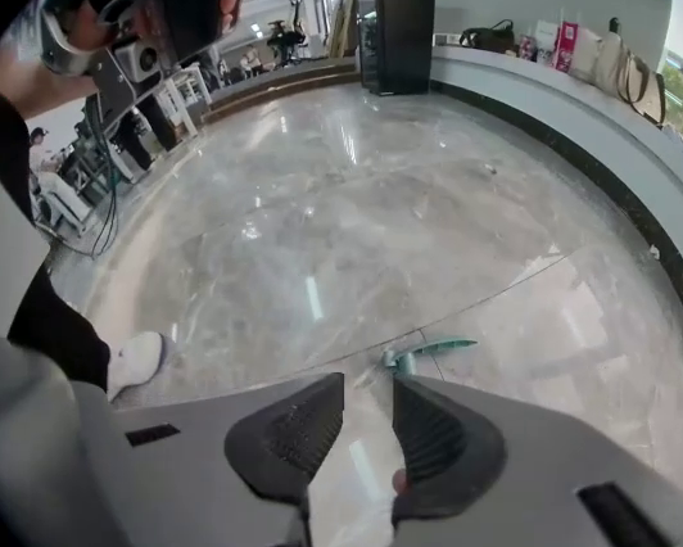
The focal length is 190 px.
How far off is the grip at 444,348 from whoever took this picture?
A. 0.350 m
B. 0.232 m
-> B
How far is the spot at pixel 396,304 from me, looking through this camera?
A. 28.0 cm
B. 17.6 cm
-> A
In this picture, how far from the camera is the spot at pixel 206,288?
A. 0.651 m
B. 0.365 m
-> B
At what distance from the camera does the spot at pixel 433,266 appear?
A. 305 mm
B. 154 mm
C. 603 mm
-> A
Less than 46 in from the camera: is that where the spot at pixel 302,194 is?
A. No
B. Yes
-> B
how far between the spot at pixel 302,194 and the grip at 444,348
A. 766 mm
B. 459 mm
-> B
